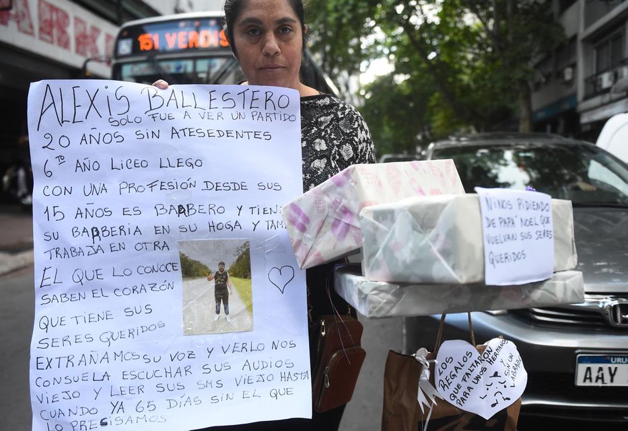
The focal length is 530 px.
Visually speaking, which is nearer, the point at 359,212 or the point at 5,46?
the point at 359,212

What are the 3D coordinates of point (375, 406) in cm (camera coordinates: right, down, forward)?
(37, 115, 318)

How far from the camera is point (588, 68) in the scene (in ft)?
54.8

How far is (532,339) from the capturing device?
2584mm

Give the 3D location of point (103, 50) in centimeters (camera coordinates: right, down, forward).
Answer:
(-591, -465, 1488)

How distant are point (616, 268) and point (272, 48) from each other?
2217 millimetres

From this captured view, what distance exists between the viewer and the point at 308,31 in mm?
1804

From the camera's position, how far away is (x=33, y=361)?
1.30 m

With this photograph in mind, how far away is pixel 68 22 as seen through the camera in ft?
42.2

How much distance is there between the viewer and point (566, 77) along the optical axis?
1814 cm

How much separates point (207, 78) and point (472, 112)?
14.8 m

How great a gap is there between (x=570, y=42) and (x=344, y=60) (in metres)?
10.1

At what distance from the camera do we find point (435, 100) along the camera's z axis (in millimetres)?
23875

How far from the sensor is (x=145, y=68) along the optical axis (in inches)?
261

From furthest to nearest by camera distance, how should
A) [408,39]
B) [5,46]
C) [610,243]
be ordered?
[408,39] > [5,46] > [610,243]

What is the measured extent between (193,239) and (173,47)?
5.75 meters

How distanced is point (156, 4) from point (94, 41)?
3.81 meters

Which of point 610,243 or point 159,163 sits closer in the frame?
point 159,163

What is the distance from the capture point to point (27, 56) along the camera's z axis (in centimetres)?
1157

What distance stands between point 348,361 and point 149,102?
86cm

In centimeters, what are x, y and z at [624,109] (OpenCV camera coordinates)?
(798, -273, 1360)

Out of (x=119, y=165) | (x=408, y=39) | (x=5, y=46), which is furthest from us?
(x=408, y=39)

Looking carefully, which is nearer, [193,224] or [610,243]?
[193,224]
